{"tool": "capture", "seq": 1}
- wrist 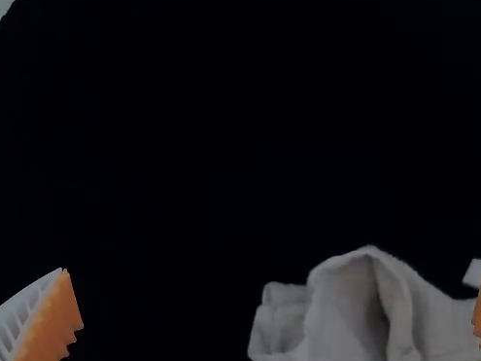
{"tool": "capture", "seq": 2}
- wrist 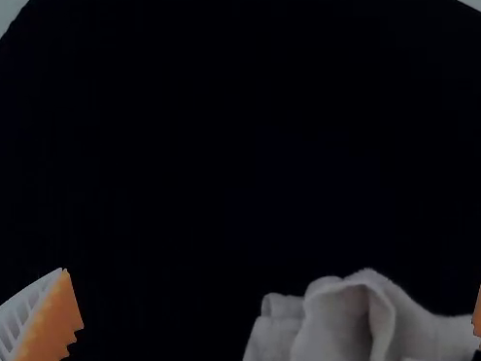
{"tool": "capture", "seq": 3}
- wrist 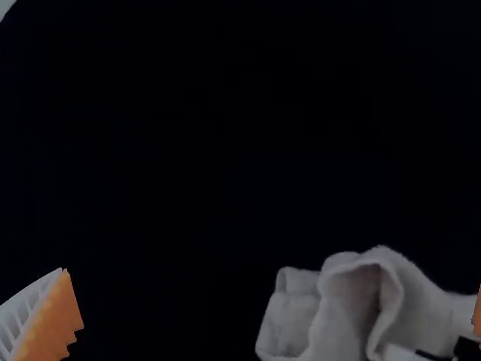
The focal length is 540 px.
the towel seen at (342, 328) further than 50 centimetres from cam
no

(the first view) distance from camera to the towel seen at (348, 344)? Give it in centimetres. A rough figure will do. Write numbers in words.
thirty-three centimetres

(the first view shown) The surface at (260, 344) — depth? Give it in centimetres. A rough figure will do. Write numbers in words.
thirty-five centimetres

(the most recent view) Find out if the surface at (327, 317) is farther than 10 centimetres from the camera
yes

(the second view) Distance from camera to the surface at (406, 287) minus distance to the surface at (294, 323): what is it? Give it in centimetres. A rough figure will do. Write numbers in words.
seven centimetres

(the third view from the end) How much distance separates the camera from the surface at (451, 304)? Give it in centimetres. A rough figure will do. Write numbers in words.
thirty-six centimetres

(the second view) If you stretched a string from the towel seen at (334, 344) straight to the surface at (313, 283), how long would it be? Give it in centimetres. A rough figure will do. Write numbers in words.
five centimetres

